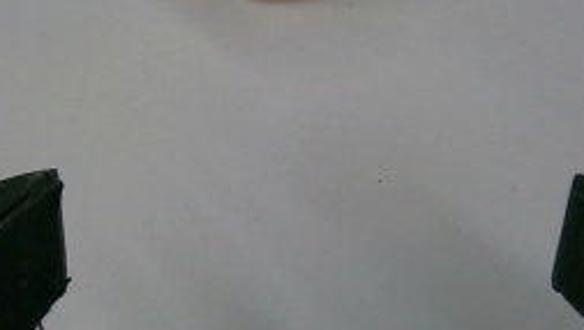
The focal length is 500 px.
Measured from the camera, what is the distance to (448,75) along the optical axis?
242 mm

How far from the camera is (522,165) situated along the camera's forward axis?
206 mm

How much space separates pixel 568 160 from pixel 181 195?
156 mm

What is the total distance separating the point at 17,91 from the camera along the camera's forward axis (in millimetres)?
252

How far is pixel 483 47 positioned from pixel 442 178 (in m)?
0.09

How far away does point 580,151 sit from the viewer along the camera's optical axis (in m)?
0.21

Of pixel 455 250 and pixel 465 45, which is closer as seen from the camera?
pixel 455 250

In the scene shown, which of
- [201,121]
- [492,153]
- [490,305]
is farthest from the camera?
[201,121]

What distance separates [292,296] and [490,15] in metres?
0.19

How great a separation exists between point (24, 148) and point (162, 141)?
0.07m

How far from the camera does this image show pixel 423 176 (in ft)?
0.67

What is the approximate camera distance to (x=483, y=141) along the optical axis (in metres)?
0.21

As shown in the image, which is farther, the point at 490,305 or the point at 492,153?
the point at 492,153

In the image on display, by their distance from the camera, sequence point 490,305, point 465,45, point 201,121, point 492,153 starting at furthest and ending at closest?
point 465,45 > point 201,121 > point 492,153 > point 490,305

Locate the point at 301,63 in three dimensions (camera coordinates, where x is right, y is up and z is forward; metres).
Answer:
(0.004, 0.051, 0.253)

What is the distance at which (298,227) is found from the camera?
192 mm

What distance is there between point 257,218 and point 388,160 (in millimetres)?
60

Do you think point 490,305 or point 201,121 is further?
point 201,121

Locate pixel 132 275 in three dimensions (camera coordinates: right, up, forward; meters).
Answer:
(-0.059, -0.041, 0.182)

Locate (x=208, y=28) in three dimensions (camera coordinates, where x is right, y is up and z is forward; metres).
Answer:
(-0.047, 0.076, 0.276)

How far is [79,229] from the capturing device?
7.74 inches

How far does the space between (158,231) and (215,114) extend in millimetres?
66

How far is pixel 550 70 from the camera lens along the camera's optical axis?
0.24m
